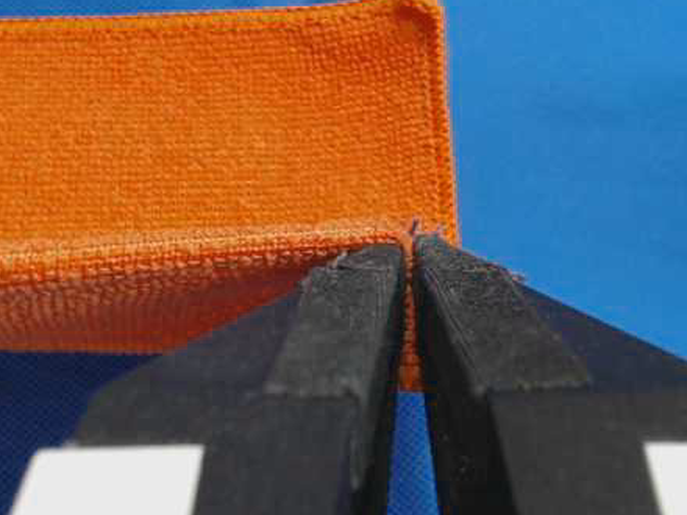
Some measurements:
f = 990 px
Depth to the surface at x=628, y=233, please.
(A) 24.5 cm
(B) 11.9 cm
-> (A) 24.5 cm
Judge whether the surface at x=670, y=139 lies more than 53 cm away from the camera.
(A) Yes
(B) No
-> (B) No
How far into the scene is the surface at x=541, y=5, counting from the camera?
(A) 11.5 cm
(B) 26.3 cm
(C) 17.4 cm
(D) 39.7 cm
-> (B) 26.3 cm
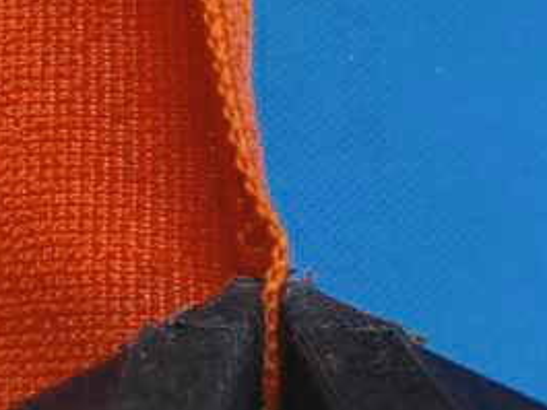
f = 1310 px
Depth to the surface at x=124, y=64, please.
(A) 4.1 cm
(B) 8.5 cm
(C) 17.9 cm
(D) 1.9 cm
-> (C) 17.9 cm
Judge whether the surface at x=475, y=40 lies more than 53 cm away from the camera.
(A) Yes
(B) No
-> (B) No
How far into the scene is the surface at x=521, y=139, counting from the camera?
(A) 23.4 cm
(B) 47.8 cm
(C) 33.4 cm
-> (A) 23.4 cm
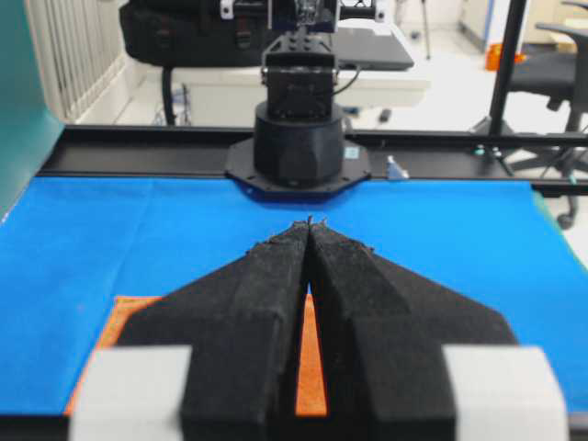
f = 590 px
Depth to the surface at x=223, y=56, please.
(A) 133.8 cm
(B) 239.7 cm
-> (A) 133.8 cm
Judge whether the surface at x=129, y=144 lies more than 200 cm away from the camera.
(A) Yes
(B) No
-> (B) No
How far into the scene is the surface at x=437, y=187, counting from the camera?
(A) 708.1 cm
(B) 167.4 cm
(C) 81.4 cm
(D) 344.3 cm
-> (C) 81.4 cm
